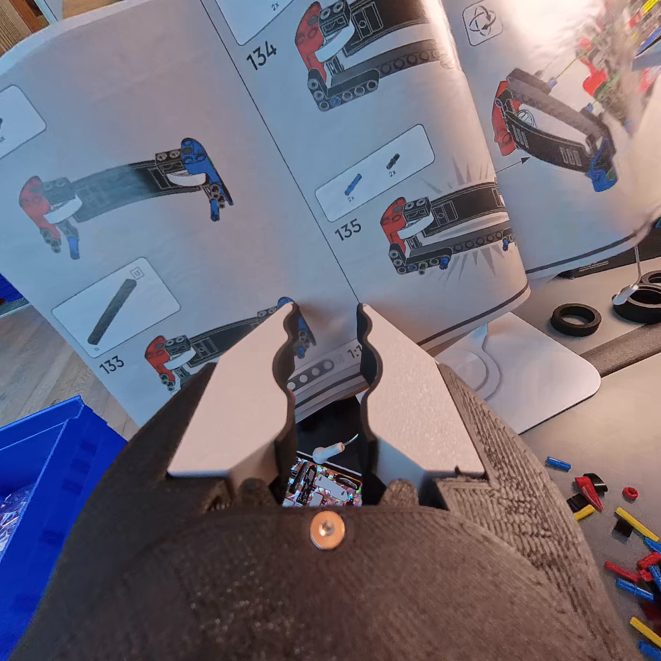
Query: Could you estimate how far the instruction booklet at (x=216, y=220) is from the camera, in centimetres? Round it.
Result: 14 cm
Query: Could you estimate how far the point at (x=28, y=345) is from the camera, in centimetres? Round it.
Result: 249 cm
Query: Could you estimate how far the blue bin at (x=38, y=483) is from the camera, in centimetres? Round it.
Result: 26 cm
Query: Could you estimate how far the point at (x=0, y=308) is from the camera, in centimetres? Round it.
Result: 350 cm
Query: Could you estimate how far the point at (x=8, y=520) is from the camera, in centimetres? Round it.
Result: 32 cm
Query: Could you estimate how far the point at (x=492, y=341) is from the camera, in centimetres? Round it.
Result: 35 cm
